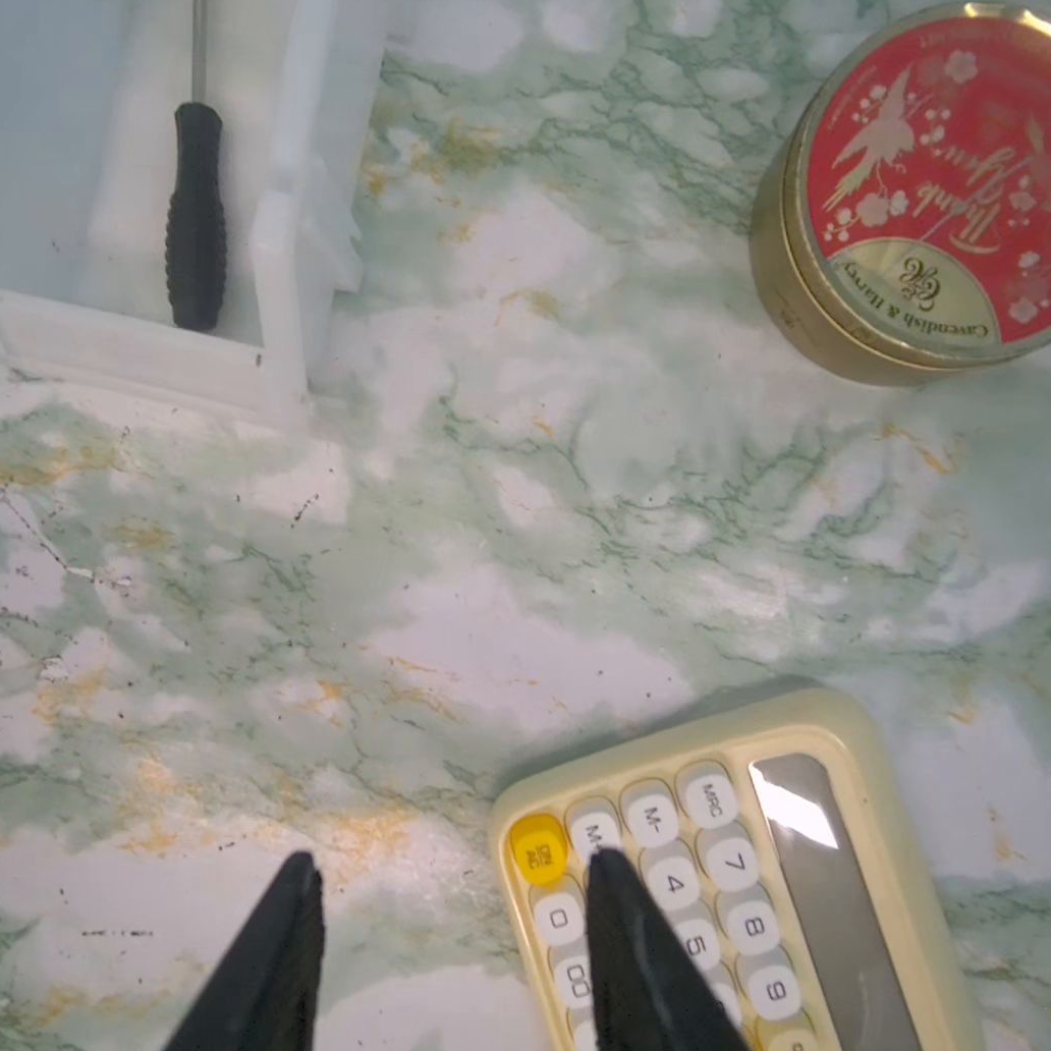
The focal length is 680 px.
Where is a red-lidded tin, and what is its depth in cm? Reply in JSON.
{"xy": [952, 190], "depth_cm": 19.9}
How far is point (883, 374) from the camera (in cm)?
22.3
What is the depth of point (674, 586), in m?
0.239
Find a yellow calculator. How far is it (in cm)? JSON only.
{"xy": [728, 910], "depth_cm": 21.2}
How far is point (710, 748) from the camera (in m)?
0.216
